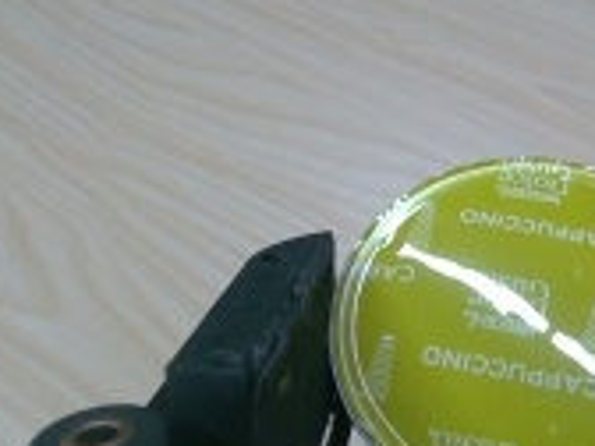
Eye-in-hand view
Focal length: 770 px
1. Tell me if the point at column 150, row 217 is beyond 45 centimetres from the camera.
No
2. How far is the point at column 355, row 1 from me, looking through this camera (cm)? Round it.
Around 38 centimetres
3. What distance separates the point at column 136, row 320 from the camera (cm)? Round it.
Around 29 centimetres
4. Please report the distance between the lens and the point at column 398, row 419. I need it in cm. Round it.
Around 9 centimetres
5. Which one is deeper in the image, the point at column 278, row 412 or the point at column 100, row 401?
The point at column 100, row 401
